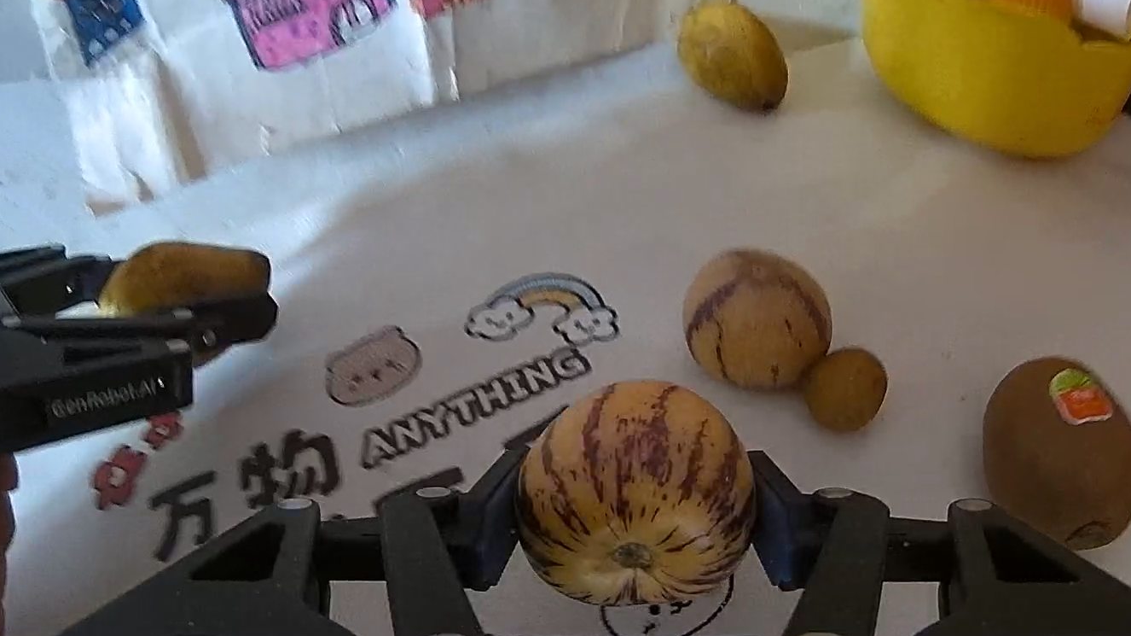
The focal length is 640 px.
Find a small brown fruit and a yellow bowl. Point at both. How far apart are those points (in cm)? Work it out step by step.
Small brown fruit: at (846, 401), depth ≈ 19.6 cm
Yellow bowl: at (995, 67), depth ≈ 26.2 cm
Offset across the image ≈ 18.5 cm
Depth offset = 26.2 − 19.6 = 6.6 cm
Total distance = √(offset across the image² + depth offset²) = √(18.5² + 6.6²) = 19.6 cm
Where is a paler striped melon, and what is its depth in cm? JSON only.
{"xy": [756, 331], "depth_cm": 19.8}
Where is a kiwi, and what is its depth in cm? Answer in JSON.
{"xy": [1061, 463], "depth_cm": 15.0}
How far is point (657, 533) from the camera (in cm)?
10.8
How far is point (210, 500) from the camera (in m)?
0.190
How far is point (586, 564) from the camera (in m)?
0.111
